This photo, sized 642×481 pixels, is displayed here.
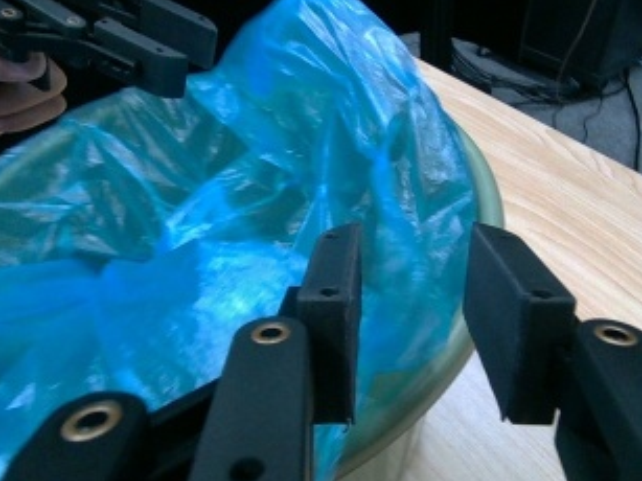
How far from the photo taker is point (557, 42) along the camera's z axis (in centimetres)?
141.8

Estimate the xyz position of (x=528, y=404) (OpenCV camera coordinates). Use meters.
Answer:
(0.036, 0.028, 0.075)

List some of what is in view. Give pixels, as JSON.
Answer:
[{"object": "round bin", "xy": [415, 306]}]

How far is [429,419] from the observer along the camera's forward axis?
304 mm

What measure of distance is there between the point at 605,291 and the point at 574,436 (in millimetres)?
341

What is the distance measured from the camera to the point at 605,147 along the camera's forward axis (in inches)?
52.92

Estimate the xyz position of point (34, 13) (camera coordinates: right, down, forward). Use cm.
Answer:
(-12.6, -10.1, 21.5)

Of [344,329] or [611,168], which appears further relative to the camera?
[611,168]

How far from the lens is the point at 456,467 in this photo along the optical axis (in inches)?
11.07

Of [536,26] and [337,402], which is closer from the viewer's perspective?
[337,402]

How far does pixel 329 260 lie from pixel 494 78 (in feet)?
5.794

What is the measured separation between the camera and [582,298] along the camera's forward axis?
0.346 meters

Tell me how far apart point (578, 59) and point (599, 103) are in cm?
18.8

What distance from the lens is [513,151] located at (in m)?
0.477

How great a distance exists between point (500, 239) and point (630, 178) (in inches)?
17.08

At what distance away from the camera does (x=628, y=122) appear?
4.626 feet

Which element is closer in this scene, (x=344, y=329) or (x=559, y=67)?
(x=344, y=329)

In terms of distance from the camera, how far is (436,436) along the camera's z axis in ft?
0.972
